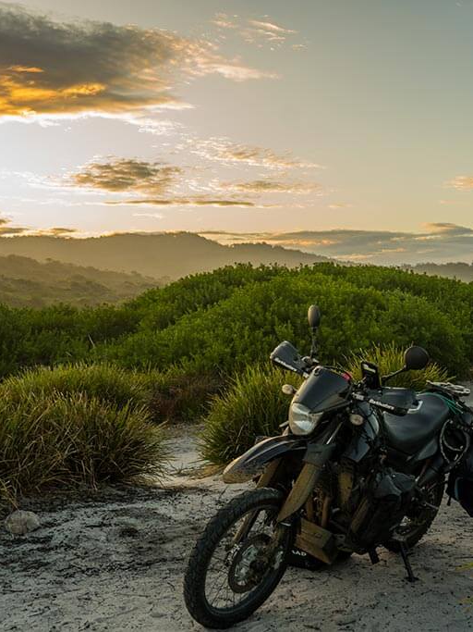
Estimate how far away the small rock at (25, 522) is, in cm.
660.9
